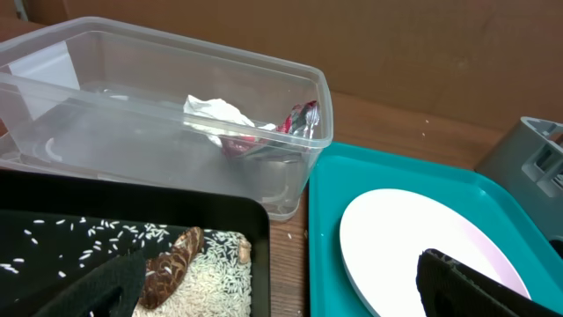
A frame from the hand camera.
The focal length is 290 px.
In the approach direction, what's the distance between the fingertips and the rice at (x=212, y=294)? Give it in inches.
3.3 inches

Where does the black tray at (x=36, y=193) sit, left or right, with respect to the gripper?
left

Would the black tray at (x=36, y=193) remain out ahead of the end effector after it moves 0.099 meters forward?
yes

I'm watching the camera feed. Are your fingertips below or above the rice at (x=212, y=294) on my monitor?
above

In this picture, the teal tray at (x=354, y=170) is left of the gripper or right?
right

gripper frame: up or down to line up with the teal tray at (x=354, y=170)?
down

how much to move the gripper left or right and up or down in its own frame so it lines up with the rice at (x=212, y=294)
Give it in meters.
left by 0.055 meters / down by 0.123 meters

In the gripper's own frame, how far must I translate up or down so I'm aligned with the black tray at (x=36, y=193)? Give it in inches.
down by 2.3 inches

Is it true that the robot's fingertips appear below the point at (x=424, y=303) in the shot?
no

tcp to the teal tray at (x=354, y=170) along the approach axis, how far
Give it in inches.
11.2 inches

